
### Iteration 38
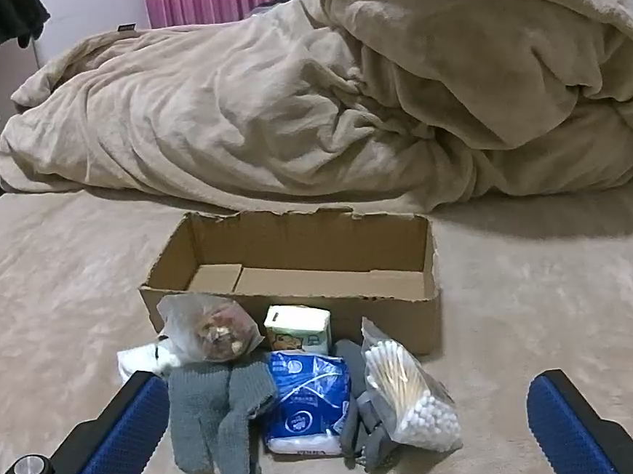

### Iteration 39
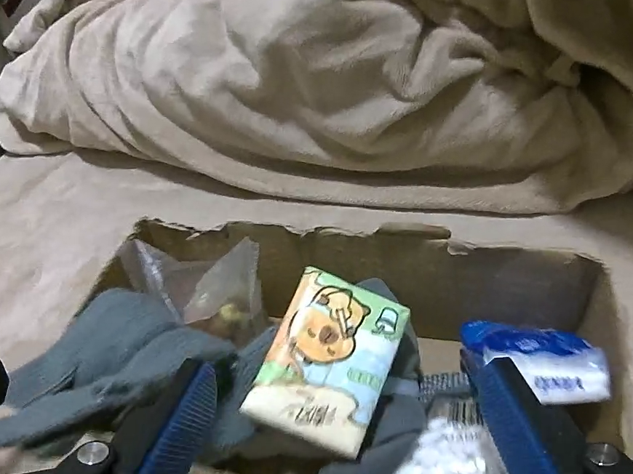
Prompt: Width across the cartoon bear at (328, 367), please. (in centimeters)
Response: 4.5

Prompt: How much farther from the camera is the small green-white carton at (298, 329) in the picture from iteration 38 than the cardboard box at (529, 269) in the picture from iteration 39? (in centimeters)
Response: 13.1

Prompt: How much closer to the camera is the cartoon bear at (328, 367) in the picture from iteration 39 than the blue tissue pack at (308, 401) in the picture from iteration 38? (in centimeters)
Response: 14.5

